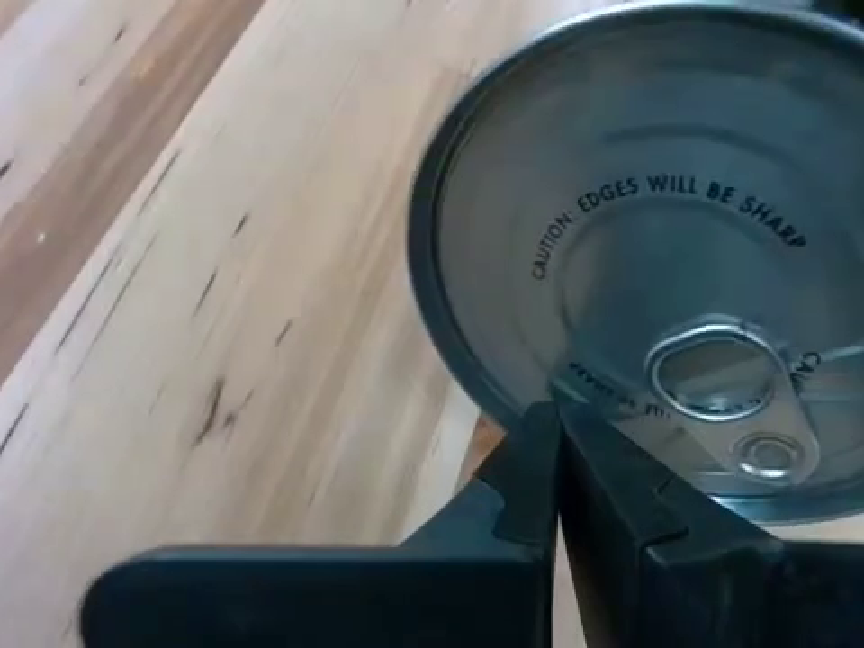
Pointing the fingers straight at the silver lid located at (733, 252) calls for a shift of 2.7 centimeters right and 3.4 centimeters up.
